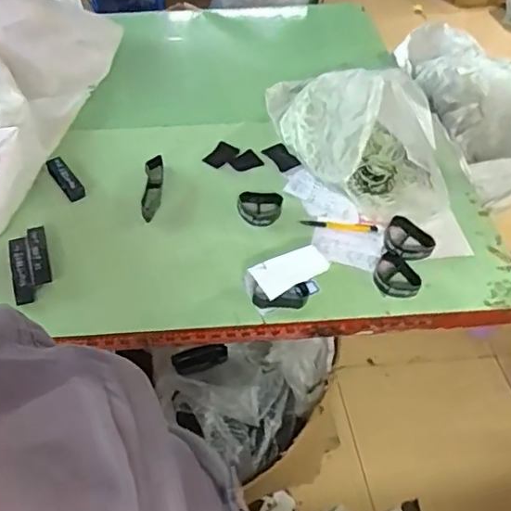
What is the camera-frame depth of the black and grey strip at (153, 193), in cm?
111.3
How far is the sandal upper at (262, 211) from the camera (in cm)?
107.0
